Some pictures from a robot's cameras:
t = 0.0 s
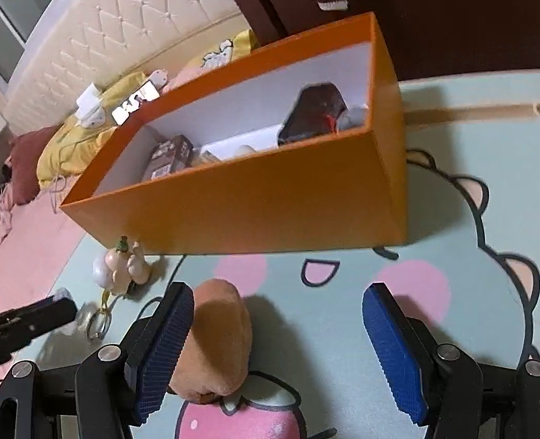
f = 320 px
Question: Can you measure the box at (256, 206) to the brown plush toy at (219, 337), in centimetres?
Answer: 5.8cm

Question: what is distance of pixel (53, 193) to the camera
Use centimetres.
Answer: 93.1cm

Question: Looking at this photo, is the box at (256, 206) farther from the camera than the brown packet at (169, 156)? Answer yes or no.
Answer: no

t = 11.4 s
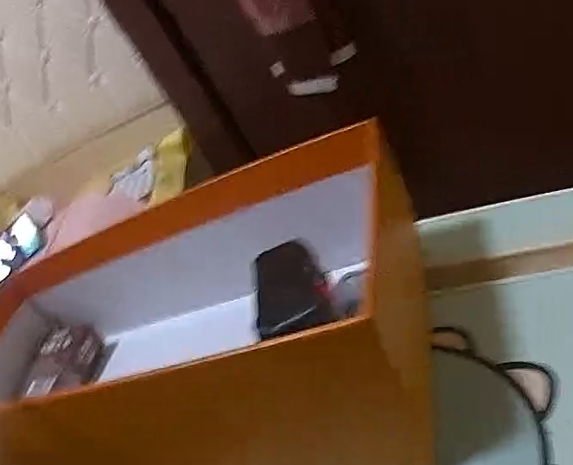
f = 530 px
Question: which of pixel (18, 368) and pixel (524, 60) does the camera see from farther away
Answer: pixel (524, 60)

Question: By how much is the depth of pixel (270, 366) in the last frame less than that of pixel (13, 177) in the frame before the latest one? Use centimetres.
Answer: 100.9cm

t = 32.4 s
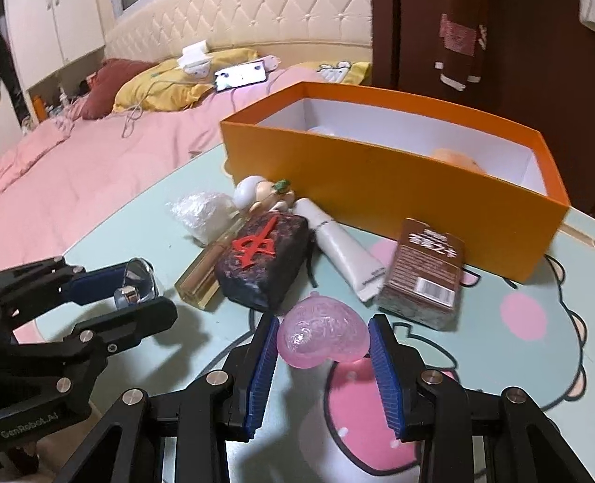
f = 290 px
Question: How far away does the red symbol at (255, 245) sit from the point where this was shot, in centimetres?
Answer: 15.5cm

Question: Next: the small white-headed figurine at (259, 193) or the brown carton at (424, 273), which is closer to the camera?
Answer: the brown carton

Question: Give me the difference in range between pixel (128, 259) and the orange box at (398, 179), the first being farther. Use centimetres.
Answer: 5.1cm

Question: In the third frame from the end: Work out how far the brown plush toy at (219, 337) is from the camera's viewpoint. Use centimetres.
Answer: 12.1cm

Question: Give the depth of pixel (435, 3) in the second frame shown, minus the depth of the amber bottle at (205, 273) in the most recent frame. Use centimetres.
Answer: 46.7cm

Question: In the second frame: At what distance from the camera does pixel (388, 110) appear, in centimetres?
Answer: 73.4cm

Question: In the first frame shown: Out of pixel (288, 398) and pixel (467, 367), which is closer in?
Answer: pixel (467, 367)

